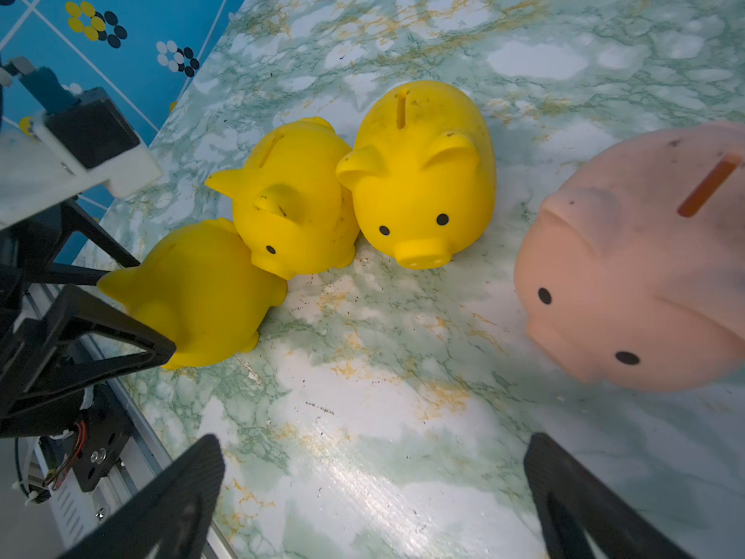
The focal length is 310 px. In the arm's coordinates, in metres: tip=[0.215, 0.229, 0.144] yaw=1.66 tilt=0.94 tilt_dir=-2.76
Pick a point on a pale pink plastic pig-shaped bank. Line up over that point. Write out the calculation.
Pale pink plastic pig-shaped bank: at (656, 271)
Going straight down, the gripper lands at: (441, 437)
Gap right in the picture: about 0.098 m
Gap up in the picture: about 0.055 m
Picture right, in the arm's axes = (cos(yaw), sin(yaw)) = (cos(1.66), sin(1.66)) = (-0.089, 0.996)
Picture up, in the arm's axes = (-sin(yaw), cos(yaw)) = (-0.996, -0.089)
Move = gap right * picture right + gap up * picture up = 0.098 * (-0.089, 0.996) + 0.055 * (-0.996, -0.089) = (-0.064, 0.093) m
Goal = tip + move = (0.215, 0.229) + (-0.064, 0.093) = (0.151, 0.322) m
Length of the move = sqrt((-0.064)^2 + 0.093^2) = 0.113 m
Already lined up (within 0.02 m)? 0.113 >= 0.02, so no
